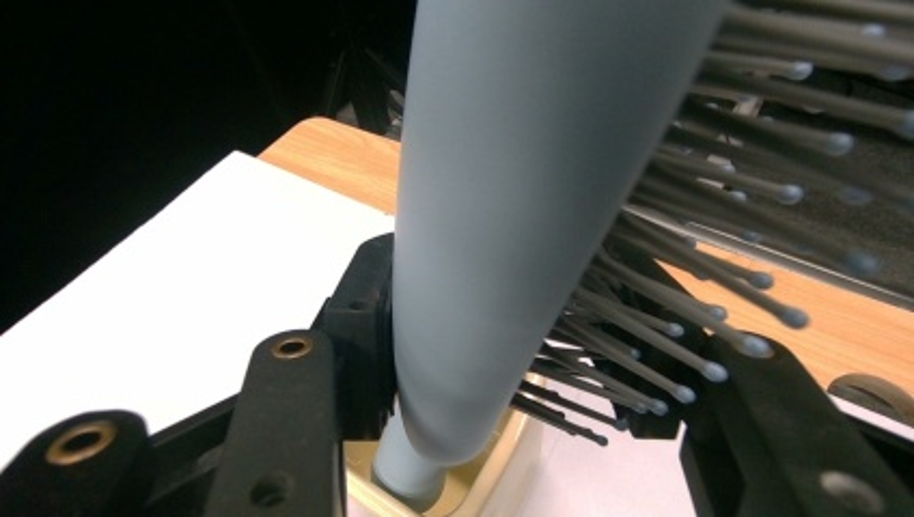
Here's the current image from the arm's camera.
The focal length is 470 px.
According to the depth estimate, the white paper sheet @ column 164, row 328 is 14 inches from the camera.
